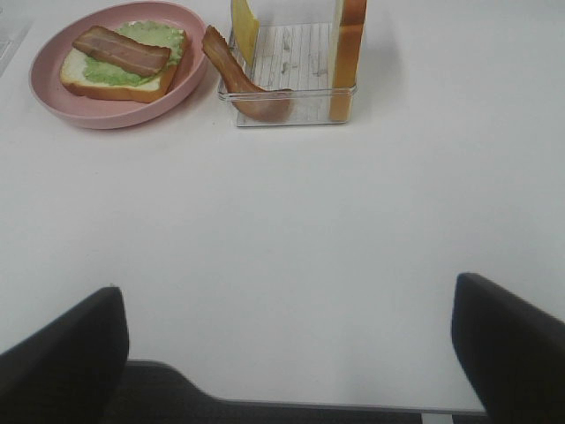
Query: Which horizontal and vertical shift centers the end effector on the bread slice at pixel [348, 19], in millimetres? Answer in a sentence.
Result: It needs 58 mm right and 77 mm up.
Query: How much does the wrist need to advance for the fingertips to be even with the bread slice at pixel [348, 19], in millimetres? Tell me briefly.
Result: Roughly 280 mm ahead of the tips.
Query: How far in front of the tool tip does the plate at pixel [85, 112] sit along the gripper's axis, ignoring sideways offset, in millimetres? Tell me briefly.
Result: About 391 mm.
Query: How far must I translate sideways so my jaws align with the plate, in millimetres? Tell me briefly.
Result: From here, 208 mm left.
